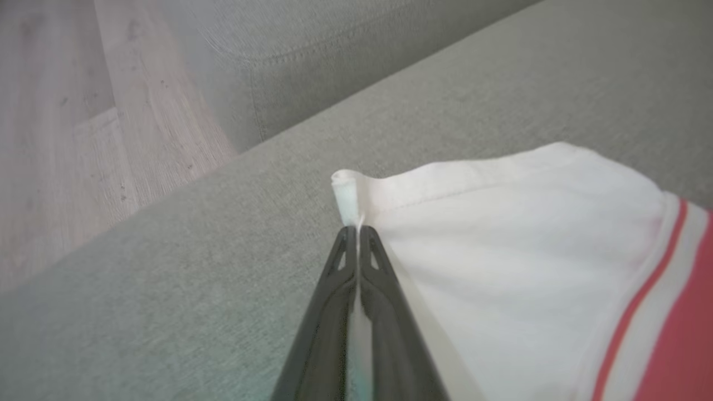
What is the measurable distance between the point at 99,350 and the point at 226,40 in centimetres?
29.1

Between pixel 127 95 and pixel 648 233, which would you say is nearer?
pixel 648 233

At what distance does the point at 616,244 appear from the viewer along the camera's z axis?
0.351 ft

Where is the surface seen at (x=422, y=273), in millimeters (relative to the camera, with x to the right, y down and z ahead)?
(27, 25, 110)

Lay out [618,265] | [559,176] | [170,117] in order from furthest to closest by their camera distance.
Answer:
[170,117], [559,176], [618,265]

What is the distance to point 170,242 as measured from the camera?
5.61 inches

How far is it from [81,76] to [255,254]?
1.16 m

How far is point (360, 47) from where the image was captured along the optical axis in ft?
0.93

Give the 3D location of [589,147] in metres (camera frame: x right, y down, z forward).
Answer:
(0.121, -0.033, 0.137)

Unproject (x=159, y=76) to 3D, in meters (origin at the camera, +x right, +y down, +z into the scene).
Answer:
(-0.581, -0.400, 0.779)

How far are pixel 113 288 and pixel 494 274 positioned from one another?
0.18 m

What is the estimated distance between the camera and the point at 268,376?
0.10 metres

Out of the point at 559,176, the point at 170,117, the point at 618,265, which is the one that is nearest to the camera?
the point at 618,265

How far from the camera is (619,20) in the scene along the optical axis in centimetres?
19.5

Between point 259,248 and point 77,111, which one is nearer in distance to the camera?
point 259,248

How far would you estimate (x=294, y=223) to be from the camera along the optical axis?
137mm

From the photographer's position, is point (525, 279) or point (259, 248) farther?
point (259, 248)

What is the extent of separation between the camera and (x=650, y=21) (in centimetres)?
19.1

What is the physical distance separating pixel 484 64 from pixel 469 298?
6.43 inches

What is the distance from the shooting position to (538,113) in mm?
152

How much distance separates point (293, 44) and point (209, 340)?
268 millimetres

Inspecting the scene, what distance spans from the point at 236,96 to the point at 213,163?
0.39 meters

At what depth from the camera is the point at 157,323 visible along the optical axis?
4.71 inches
